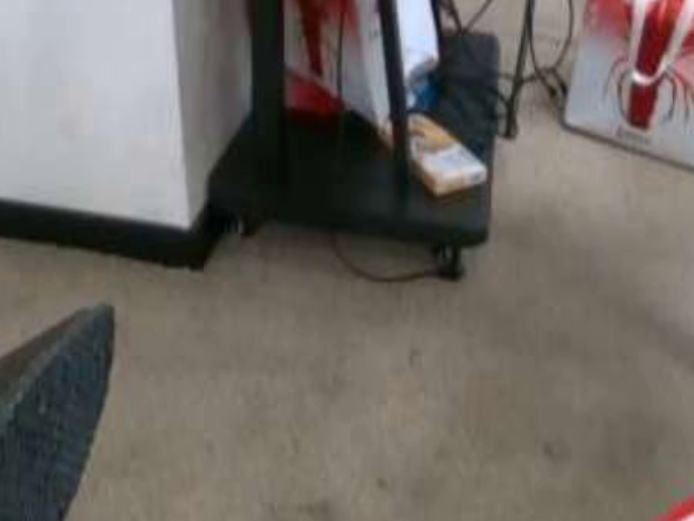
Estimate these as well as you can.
For this image, determine the depth of the point at 224,213. Report lengths in meters. Answer: roughly 1.149 m
What's the spatial distance between the point at 224,213 and the point at 9,150 in meters? Answer: roughly 0.311 m
depth of the point at 83,276
Report lengths in meters. Answer: roughly 1.053 m
How far are the point at 651,203 and the point at 460,118 from each other in meters? Answer: roughly 0.348 m
